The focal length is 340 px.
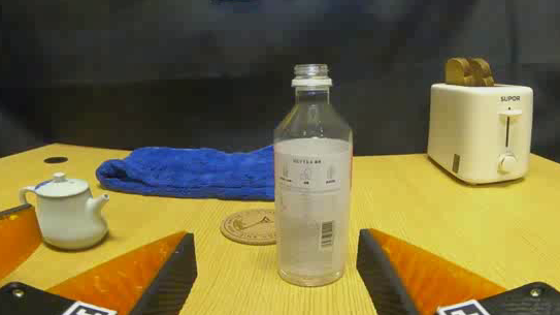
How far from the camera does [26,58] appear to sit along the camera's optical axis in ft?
2.27

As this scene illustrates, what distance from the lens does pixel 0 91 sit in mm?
731

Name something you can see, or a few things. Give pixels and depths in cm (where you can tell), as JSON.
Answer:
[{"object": "teapot", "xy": [67, 214], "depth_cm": 27.7}, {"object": "white toaster", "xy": [479, 131], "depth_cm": 40.5}, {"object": "clear water bottle", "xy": [314, 191]}, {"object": "round brown coaster", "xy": [249, 226], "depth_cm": 37.8}]

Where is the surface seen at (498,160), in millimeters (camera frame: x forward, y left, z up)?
(401, -313, -21)

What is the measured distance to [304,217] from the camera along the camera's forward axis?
22.8 cm

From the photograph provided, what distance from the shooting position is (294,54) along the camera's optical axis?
648 millimetres

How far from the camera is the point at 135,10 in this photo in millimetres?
646

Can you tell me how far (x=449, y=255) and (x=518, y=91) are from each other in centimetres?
28.1

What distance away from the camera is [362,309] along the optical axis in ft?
0.72

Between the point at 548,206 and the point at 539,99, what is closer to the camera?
the point at 548,206

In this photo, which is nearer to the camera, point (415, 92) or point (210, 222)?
point (210, 222)

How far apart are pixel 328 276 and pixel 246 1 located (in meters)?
0.62

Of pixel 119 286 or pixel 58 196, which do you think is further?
pixel 58 196

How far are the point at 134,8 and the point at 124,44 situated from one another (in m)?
0.10

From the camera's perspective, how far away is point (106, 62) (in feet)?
2.27

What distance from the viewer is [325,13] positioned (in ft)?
2.02

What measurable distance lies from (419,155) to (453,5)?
1.248 feet

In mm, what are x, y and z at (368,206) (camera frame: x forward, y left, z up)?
(430, -118, -77)
